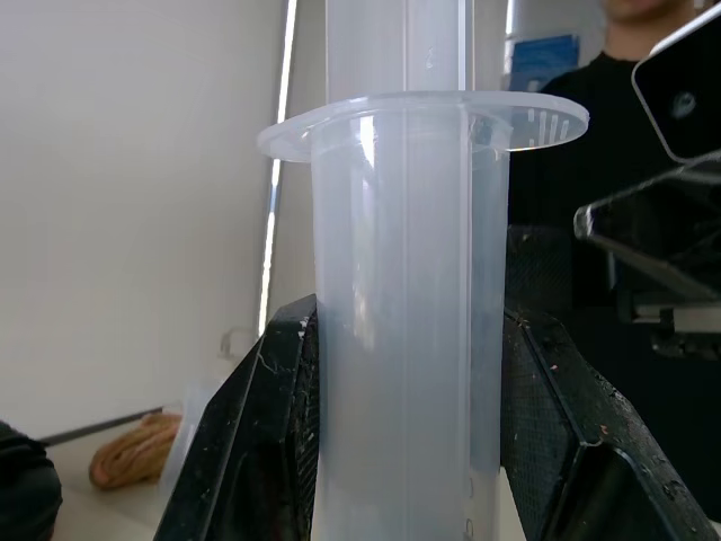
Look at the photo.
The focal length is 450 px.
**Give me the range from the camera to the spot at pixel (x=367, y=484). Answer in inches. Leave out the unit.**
3.2

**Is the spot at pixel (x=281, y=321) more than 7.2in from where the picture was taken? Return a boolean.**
false

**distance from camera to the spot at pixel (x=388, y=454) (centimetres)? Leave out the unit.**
7.7

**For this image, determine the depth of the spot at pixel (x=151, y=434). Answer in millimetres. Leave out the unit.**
481

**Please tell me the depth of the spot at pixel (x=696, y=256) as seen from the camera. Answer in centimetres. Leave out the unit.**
10.4

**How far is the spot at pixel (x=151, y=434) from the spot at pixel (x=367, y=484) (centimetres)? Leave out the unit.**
48.3

